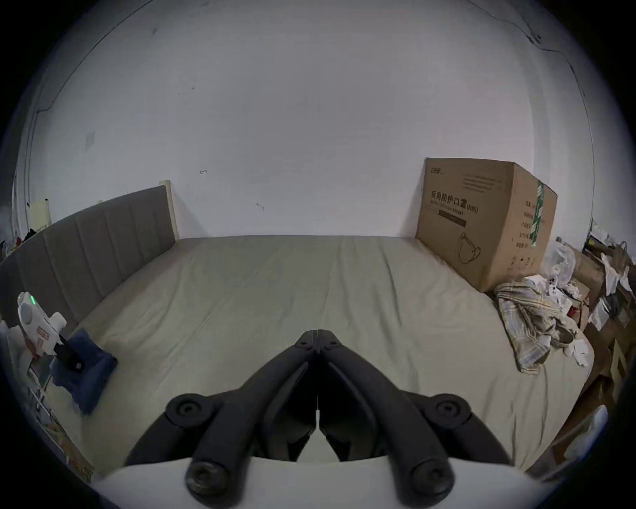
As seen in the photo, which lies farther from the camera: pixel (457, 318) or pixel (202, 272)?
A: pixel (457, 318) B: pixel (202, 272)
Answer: B
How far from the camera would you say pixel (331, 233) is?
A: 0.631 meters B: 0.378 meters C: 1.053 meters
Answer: C
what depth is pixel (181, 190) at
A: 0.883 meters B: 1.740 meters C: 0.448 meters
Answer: A
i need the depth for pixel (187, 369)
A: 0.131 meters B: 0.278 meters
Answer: B
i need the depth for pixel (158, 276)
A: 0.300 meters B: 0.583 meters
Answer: B
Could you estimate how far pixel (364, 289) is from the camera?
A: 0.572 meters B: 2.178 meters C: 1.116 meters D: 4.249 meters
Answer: A
